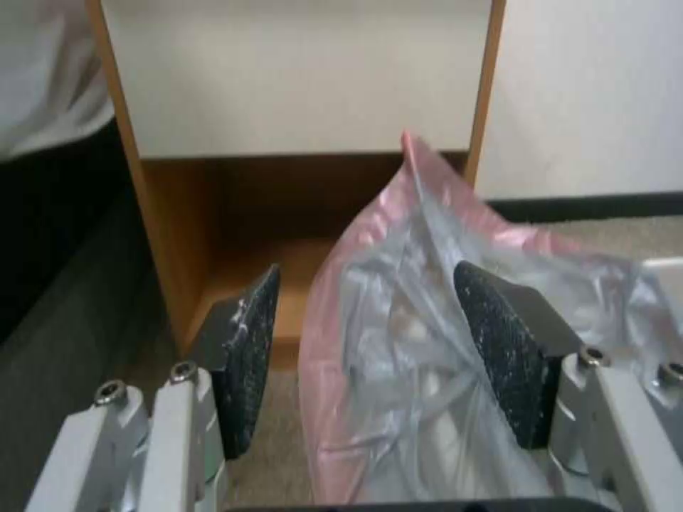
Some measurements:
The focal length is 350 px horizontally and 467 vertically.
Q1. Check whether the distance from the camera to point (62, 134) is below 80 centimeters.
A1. Yes

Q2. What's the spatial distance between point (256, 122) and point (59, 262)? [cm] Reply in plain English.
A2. They're about 30.2 centimeters apart.

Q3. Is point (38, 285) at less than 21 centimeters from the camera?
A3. No

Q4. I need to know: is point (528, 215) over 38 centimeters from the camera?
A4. Yes

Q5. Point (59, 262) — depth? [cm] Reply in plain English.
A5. The depth is 44.5 centimeters.

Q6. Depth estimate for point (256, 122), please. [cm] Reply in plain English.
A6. Maybe 38.0 centimeters.

